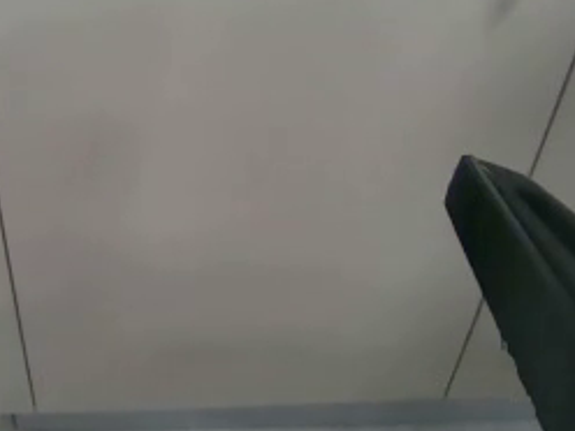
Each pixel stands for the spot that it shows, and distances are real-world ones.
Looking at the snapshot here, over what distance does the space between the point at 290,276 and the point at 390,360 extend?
162 millimetres

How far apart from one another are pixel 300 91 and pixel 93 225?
0.184m

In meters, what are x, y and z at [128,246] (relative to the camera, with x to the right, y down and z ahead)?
(-0.126, 0.025, 0.593)

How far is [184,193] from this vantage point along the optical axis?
57.9cm

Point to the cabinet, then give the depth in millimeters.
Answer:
(260, 96), 542 millimeters

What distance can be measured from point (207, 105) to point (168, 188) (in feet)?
0.249

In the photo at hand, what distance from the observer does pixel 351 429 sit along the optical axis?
81.6cm

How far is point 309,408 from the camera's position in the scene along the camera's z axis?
2.645ft

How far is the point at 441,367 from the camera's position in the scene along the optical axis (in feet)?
2.543

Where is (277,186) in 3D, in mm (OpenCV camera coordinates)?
(-10, -22, 595)

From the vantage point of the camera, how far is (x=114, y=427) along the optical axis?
0.765m

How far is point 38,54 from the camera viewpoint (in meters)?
0.475

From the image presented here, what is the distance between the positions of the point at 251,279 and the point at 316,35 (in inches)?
8.61

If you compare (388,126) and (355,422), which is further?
(355,422)

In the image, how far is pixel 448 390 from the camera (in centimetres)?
80.0

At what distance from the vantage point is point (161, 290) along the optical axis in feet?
2.085

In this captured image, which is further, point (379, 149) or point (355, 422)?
point (355, 422)
